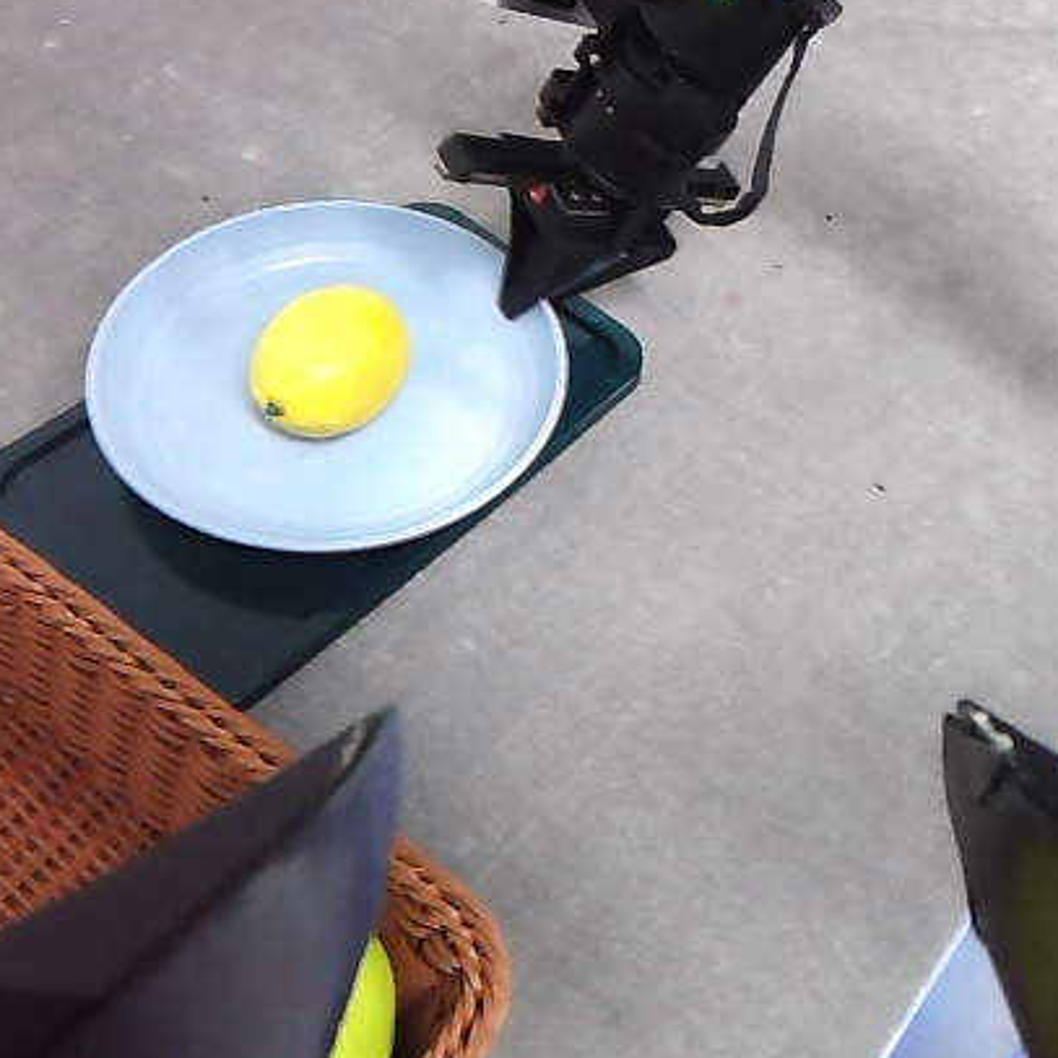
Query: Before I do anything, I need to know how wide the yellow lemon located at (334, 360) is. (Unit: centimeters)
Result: 6.5 centimeters
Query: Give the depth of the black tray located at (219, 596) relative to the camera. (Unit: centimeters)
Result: 47.0 centimeters
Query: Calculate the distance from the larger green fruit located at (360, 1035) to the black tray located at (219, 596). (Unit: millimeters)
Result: 444 millimeters
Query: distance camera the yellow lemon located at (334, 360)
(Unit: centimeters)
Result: 49.2 centimeters
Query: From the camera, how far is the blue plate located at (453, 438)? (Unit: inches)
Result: 20.7 inches
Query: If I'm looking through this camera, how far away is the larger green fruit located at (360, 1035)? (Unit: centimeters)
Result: 5.8 centimeters
